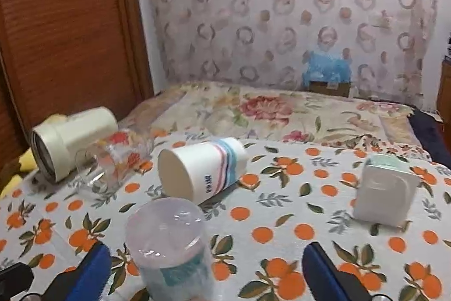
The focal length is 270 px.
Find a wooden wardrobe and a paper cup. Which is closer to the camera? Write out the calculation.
Wooden wardrobe: at (33, 32), depth: about 73.2 cm
Paper cup: at (194, 172), depth: about 26.0 cm
Depths: 26.0 < 73.2
Answer: paper cup
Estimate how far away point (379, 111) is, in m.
1.124
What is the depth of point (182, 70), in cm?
225.8
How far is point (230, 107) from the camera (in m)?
1.260
